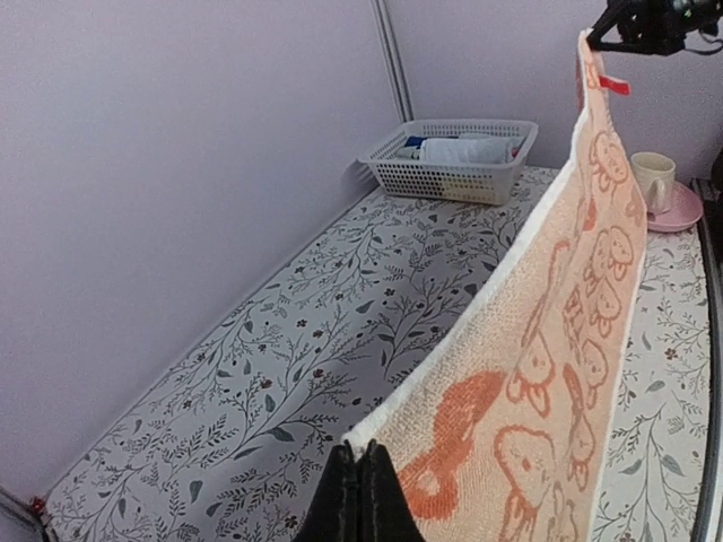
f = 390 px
### How far back from the lens is point [93, 20]?
(1) 363 millimetres
(2) 599 millimetres
1

### How far back from the lens is point [652, 201]?
(1) 374 millimetres
(2) 533 millimetres
2

### How far back from the lens is point [96, 85]?
(1) 591 millimetres
(2) 399 millimetres
(3) 875 millimetres
2

### How far back from the lens is point [61, 149]?
(1) 571 millimetres
(2) 259 millimetres
(3) 174 millimetres
(4) 384 millimetres
4

### How far back from the lens is point [471, 94]?
(1) 1387 millimetres
(2) 849 millimetres
2

### How far back from the lens is point [292, 304]?
(1) 296 millimetres
(2) 623 millimetres
2

### If you stretched a string from point [475, 171] straight to point [471, 94], how long would it be?
(1) 1412 millimetres
(2) 2949 millimetres
(3) 677 millimetres
(4) 324 millimetres
4

